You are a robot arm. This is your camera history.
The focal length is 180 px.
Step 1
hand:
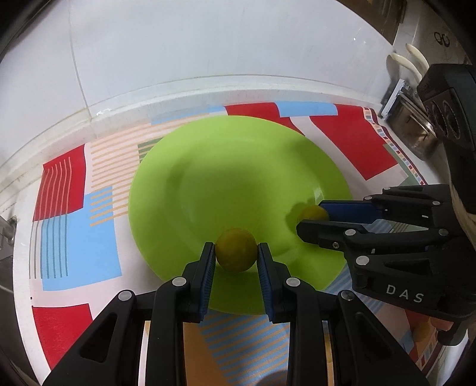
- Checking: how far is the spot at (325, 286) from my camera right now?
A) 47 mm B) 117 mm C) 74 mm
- B) 117 mm
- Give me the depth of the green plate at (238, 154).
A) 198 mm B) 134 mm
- A) 198 mm
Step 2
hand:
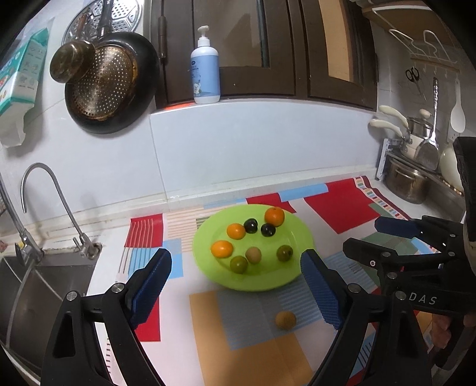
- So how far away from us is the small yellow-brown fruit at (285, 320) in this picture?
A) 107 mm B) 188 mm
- B) 188 mm
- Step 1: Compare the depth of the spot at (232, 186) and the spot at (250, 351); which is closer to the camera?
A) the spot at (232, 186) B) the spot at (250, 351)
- B) the spot at (250, 351)
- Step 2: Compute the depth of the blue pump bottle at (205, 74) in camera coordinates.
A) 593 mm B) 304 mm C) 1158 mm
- B) 304 mm
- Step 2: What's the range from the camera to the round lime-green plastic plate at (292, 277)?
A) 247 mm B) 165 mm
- A) 247 mm
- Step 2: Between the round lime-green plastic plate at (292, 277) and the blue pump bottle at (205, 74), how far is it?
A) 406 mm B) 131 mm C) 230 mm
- A) 406 mm
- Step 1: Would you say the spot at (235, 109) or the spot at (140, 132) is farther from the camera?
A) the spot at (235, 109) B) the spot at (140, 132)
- A) the spot at (235, 109)
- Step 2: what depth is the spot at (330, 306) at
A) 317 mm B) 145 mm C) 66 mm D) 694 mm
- C) 66 mm
